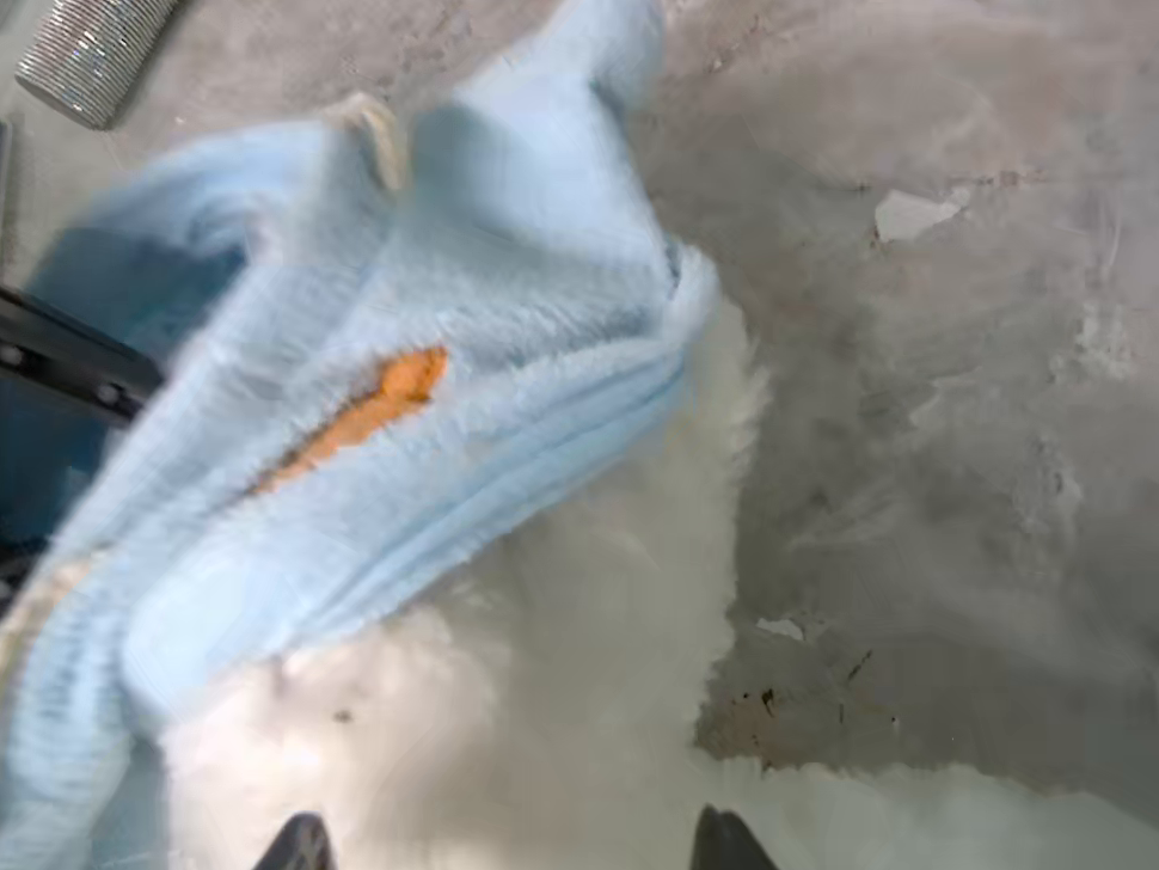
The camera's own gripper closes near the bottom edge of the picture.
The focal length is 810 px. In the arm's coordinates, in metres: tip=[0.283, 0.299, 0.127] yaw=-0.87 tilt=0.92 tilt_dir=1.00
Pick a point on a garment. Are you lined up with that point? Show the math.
Garment: at (384, 388)
Going straight down, the gripper lands at: (680, 805)
Gap right in the image ≈ -0.015 m
Gap up in the image ≈ 0.056 m
Image right, in the arm's axes = (cos(yaw), sin(yaw)) = (cos(-0.87), sin(-0.87)) = (0.645, -0.764)
Image up, in the arm's axes = (-sin(yaw), cos(yaw)) = (0.764, 0.645)
Move = gap right * image right + gap up * image up = -0.015 * (0.645, -0.764) + 0.056 * (0.764, 0.645) = (0.033, 0.048) m
Goal = tip + move = (0.283, 0.299) + (0.033, 0.048) = (0.316, 0.347) m
Length of the move = sqrt(0.033^2 + 0.048^2) = 0.058 m
Lined up (within 0.02 m)? 0.058 >= 0.02, so no
